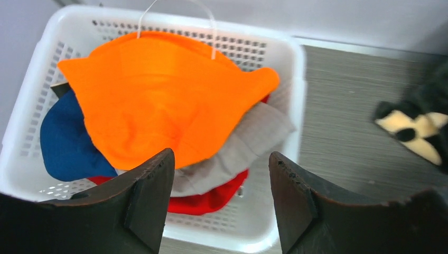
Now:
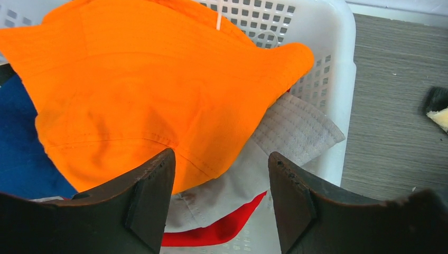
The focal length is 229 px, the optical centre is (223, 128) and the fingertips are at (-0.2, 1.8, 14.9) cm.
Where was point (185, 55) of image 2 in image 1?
[189, 77]
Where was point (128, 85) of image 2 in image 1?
[149, 96]
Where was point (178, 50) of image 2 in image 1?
[185, 73]
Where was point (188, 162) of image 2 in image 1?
[189, 147]
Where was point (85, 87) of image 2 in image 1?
[120, 97]
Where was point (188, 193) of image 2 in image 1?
[189, 172]
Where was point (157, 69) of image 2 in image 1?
[169, 85]
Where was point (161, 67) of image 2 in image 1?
[172, 84]
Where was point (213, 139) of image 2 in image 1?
[207, 132]
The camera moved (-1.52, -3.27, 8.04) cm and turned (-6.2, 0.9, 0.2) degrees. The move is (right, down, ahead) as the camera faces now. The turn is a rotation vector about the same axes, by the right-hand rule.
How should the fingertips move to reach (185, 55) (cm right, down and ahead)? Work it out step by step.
Same point in image 1: (189, 77)
Lens distortion: small
Without the rotation = (189, 77) rotated by (6.2, -0.9, -0.2) degrees = (184, 50)
Shift in y = 50 - 55 = -5 px, too small to triangulate
Depth by eye ≈ 19.8 cm
Right of the camera = (x - centre x) × depth / focal length = (185 - 223) × 19.8 / 229 = -3.3 cm
Down from the camera = (y - centre y) × depth / focal length = (55 - 128) × 19.8 / 229 = -6.3 cm
From the fingertips = (right, down, depth) - fingertips = (-3.3, -6.3, 19.8) - (-0.2, 1.8, 14.9) = (-3.1, -8.1, 4.9) cm
Between the fingers? no
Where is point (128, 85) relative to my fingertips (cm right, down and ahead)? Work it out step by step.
Same point in image 1: (149, 96)
Lens distortion: small
Without the rotation = (149, 96) rotated by (6.2, -0.9, -0.2) degrees = (143, 70)
Shift in x = 143 - 128 = 15 px
Pixels from centre = 143 - 223 = -80 px
Depth = (focal length × move right - pixels from centre × move ahead) / shift = (229 × (-1.52) - (-80) × 8.04) / 15 = (-348.08 - (-643.2)) / 15 = 295.12 / 15 = 19.7 cm
Right of the camera = (x - centre x) × depth / focal length = (128 - 223) × 19.7 / 229 = -8.2 cm
Down from the camera = (y - centre y) × depth / focal length = (85 - 128) × 19.7 / 229 = -3.7 cm
From the fingertips = (right, down, depth) - fingertips = (-8.2, -3.7, 19.7) - (-0.2, 1.8, 14.9) = (-8.0, -5.5, 4.8) cm
Between the fingers? no
